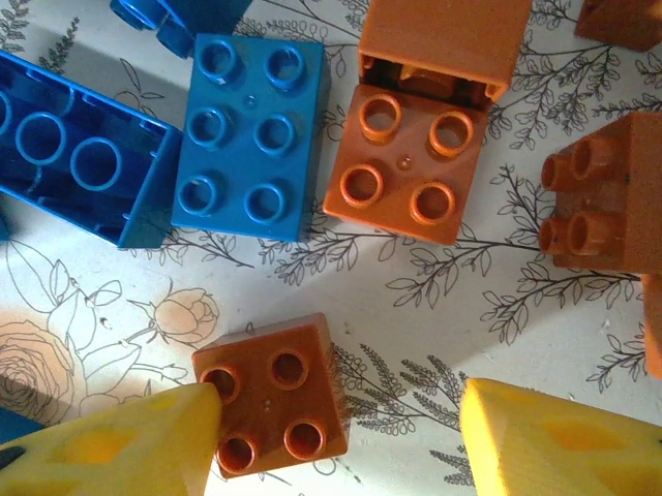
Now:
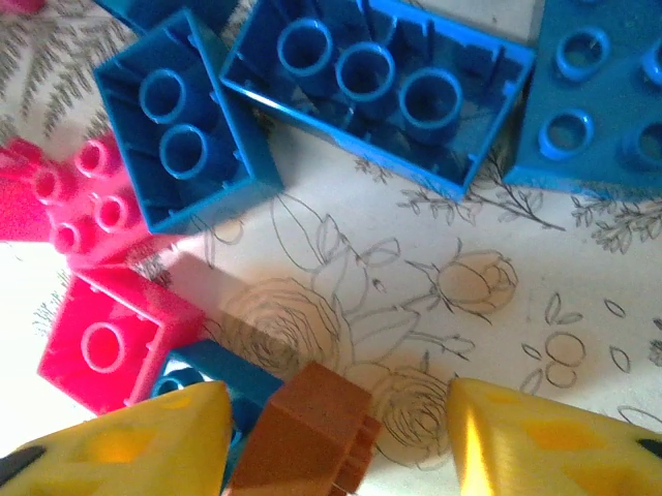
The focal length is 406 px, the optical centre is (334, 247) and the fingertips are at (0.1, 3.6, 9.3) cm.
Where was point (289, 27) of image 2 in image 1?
out of view
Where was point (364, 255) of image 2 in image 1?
[92, 296]
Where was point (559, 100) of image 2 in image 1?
[198, 166]
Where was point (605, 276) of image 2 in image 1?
[286, 306]
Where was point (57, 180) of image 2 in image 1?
out of view
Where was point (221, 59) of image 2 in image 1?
out of view
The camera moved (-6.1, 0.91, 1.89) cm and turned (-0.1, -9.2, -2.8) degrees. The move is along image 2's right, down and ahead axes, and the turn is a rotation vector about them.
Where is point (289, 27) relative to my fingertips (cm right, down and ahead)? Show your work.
Same point in image 1: out of view, so can't triangulate
Depth ≈ 9.4 cm
Right of the camera = (x - centre x) * depth / focal length = (289 - 334) * 9.4 / 406 = -1.0 cm
Down from the camera = (y - centre y) * depth / focal length = (27 - 247) * 9.4 / 406 = -5.1 cm
Offset = (right, down, depth) - fingertips = (-1.0, -5.1, 9.4) - (0.1, 3.6, 9.3) = (-1.1, -8.7, 0.1) cm
Between the fingers? no
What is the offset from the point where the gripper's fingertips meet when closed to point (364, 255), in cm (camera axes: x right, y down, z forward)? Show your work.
Same point in image 1: (92, 296)
Lens distortion: small
Without the rotation = (92, 296) rotated by (0.1, 9.2, 2.8) degrees = (171, 282)
Shift in x = 171 - 364 = -193 px
Pixels from centre = 171 - 334 = -163 px
Depth = (focal length * move right - pixels from centre * move ahead) / shift = (406 * (-6.1) - (-163) * 1.89) / (-193) = (-2476.6 - (-308.07)) / (-193) = -2168.53 / (-193) = 11.2 cm
Right of the camera = (x - centre x) * depth / focal length = (364 - 334) * 11.2 / 406 = 0.8 cm
Down from the camera = (y - centre y) * depth / focal length = (255 - 247) * 11.2 / 406 = 0.2 cm
Offset = (right, down, depth) - fingertips = (0.8, 0.2, 11.2) - (0.1, 3.6, 9.3) = (0.7, -3.4, 1.9) cm
Between the fingers? no
